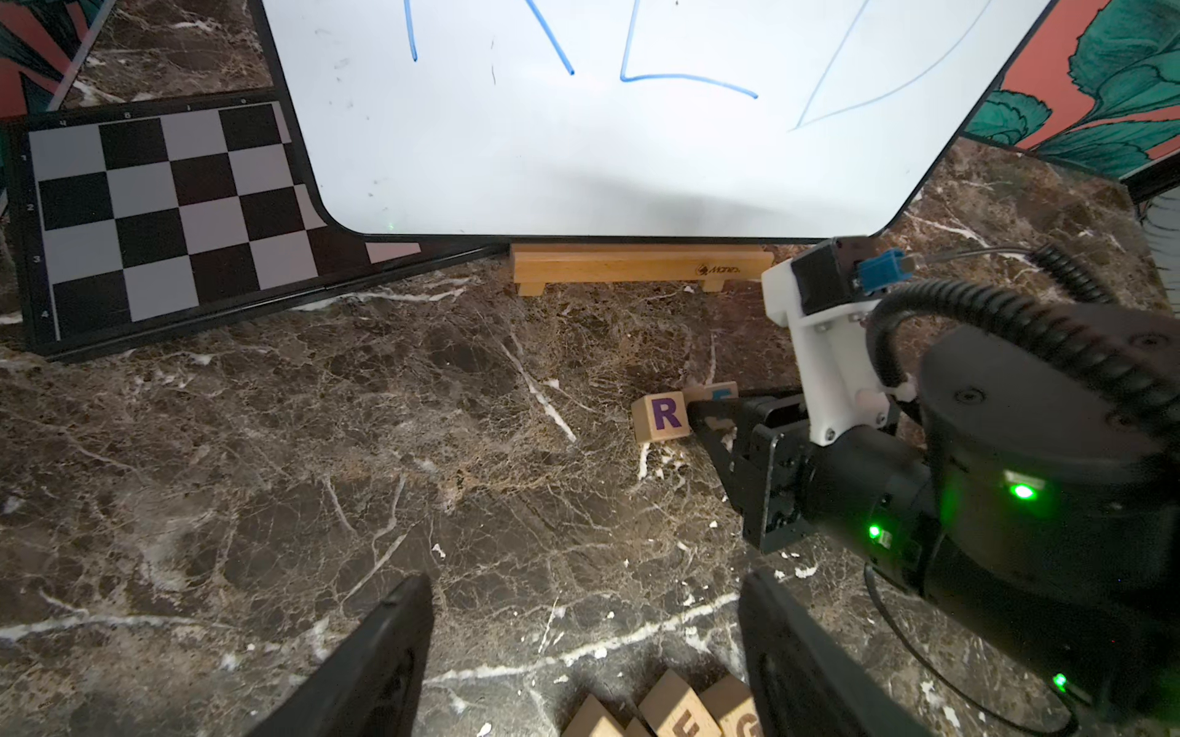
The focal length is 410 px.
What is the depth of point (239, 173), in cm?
26.4
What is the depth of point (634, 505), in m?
0.293
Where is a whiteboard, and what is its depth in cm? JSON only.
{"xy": [526, 118], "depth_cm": 22.2}
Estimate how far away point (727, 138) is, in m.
0.254
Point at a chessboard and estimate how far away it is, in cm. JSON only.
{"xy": [169, 228], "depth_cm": 24.5}
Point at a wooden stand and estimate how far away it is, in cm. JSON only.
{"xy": [542, 262], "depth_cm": 26.3}
